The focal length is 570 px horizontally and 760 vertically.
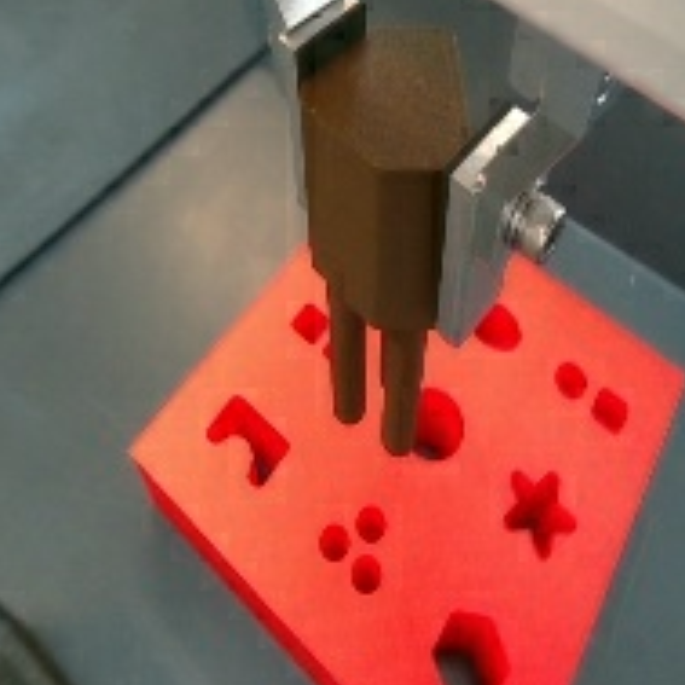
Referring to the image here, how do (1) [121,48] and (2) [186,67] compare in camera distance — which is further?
(2) [186,67]

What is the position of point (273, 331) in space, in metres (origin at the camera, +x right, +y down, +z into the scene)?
(-0.041, -0.005, 0.340)

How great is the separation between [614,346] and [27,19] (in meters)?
0.450

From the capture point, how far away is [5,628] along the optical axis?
0.252 metres

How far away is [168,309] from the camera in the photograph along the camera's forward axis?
1.334ft

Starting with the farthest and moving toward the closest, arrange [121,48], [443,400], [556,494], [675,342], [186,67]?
[186,67]
[121,48]
[675,342]
[443,400]
[556,494]

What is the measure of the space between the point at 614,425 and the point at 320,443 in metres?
0.175

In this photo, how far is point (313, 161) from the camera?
0.430ft

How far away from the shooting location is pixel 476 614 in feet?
0.877

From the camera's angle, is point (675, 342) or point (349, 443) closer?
point (349, 443)

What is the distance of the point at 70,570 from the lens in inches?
12.72

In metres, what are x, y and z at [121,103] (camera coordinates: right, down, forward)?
(-0.179, -0.145, 0.465)

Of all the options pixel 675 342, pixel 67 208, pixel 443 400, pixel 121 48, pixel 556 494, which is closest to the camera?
pixel 556 494

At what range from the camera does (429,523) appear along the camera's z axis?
0.287 m

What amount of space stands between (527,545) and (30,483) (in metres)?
0.291

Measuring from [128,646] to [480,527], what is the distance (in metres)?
0.194

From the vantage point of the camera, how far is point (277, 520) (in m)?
0.287

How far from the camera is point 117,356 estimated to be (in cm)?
38.8

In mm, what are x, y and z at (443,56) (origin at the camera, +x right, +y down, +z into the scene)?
(24, -50, 131)

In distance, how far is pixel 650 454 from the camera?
0.305m

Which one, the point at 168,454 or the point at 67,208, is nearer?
the point at 168,454

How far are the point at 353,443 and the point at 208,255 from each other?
0.187 meters

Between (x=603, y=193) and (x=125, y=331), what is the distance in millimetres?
359
